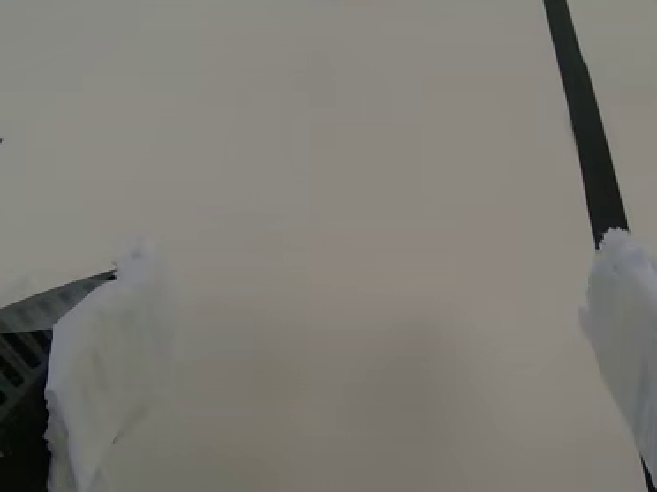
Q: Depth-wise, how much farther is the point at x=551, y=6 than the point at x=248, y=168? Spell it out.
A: One hundred one millimetres
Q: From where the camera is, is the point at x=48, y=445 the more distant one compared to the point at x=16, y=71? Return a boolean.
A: False
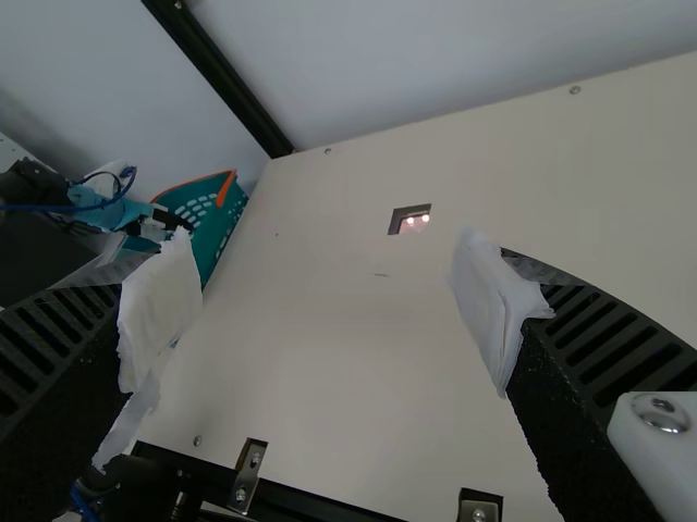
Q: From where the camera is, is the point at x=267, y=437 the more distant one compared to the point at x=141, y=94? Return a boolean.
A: False
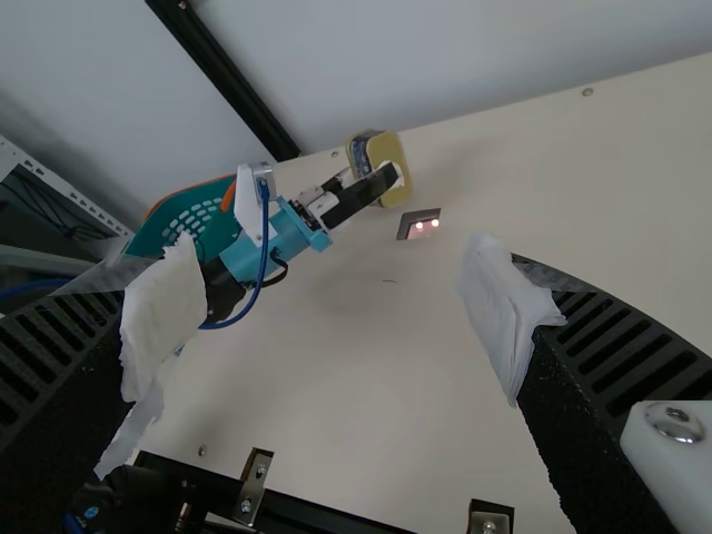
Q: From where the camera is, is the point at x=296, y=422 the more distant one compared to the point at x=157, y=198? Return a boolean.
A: False
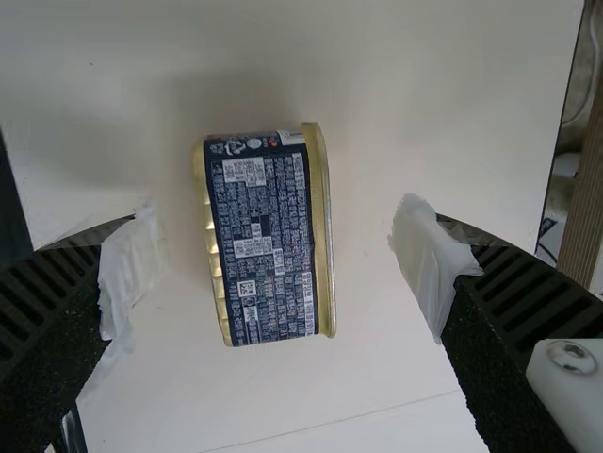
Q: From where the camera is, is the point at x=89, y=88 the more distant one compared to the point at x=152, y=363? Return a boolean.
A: False
